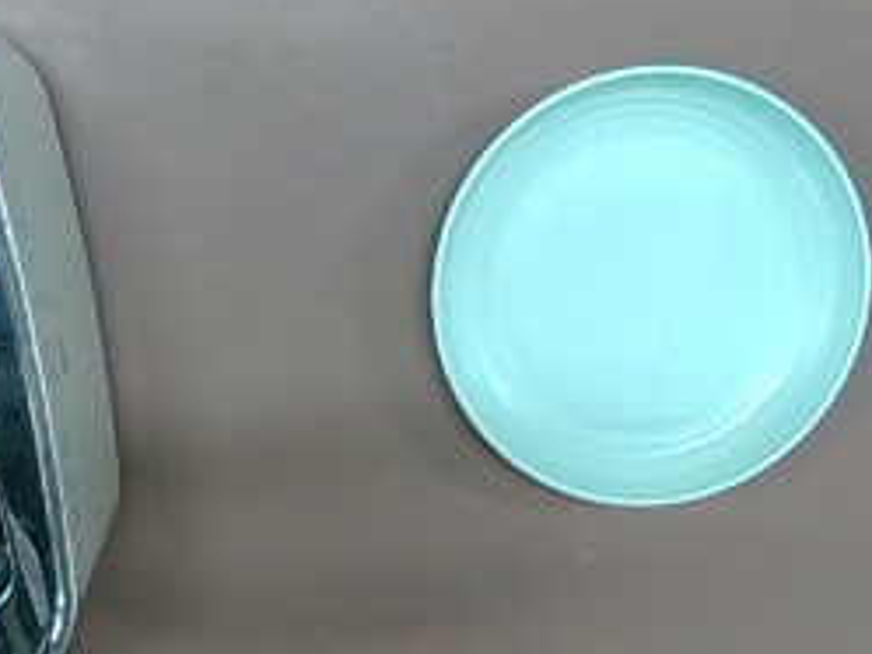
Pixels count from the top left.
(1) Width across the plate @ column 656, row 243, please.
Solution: 197 millimetres
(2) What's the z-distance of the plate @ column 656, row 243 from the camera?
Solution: 619 millimetres
